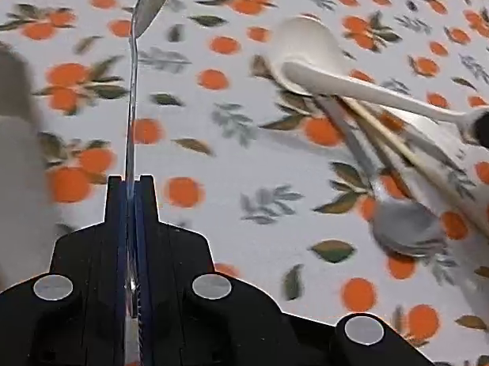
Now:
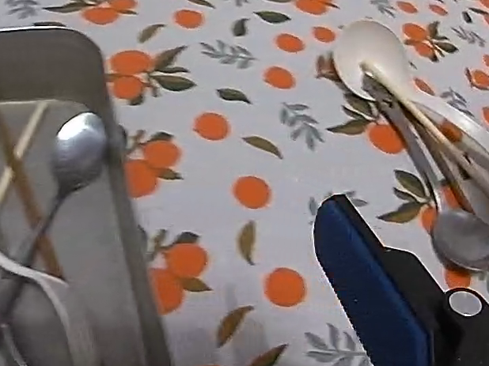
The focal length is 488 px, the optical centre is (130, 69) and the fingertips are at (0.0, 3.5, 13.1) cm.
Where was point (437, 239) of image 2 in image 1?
[376, 227]
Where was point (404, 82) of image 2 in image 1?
[342, 76]
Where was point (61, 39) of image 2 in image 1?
out of view
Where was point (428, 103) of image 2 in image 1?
[367, 95]
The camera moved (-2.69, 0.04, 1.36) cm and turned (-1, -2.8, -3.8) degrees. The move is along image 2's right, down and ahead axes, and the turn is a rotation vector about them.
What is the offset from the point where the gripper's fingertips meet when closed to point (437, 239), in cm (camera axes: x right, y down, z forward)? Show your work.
Match in image 1: (376, 227)
Lens distortion: too large to triangulate
Depth by eye ≈ 22.1 cm
Right of the camera ≈ 17.2 cm
Down from the camera ≈ 9.5 cm
From the fingertips = (right, down, depth) − fingertips = (17.2, 9.5, 22.1) − (0.0, 3.5, 13.1) = (17.2, 6.0, 9.0) cm
Between the fingers? no
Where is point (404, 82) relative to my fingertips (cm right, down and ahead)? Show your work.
Match in image 1: (342, 76)
Lens distortion: too large to triangulate
Depth by eye ≈ 30.2 cm
Right of the camera ≈ 19.2 cm
Down from the camera ≈ 0.9 cm
From the fingertips = (right, down, depth) − fingertips = (19.2, 0.9, 30.2) − (0.0, 3.5, 13.1) = (19.2, -2.6, 17.1) cm
Between the fingers? no
